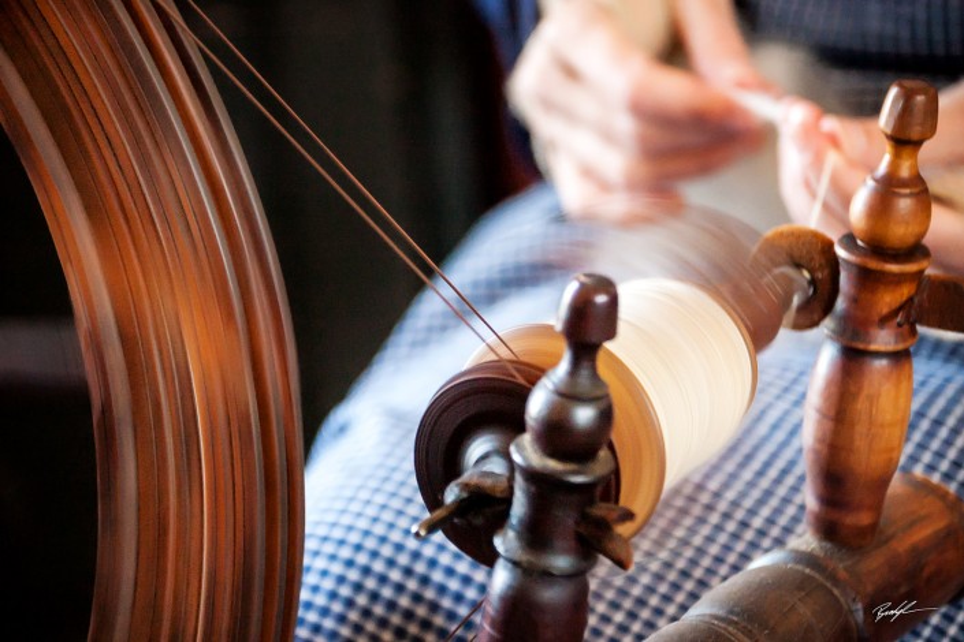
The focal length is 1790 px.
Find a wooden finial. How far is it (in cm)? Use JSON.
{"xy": [873, 335], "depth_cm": 60.1}
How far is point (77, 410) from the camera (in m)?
0.551
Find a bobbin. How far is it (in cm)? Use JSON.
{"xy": [626, 376], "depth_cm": 55.3}
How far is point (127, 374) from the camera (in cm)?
50.1
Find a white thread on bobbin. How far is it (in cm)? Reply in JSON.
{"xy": [661, 383], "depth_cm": 56.1}
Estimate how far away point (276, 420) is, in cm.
51.0
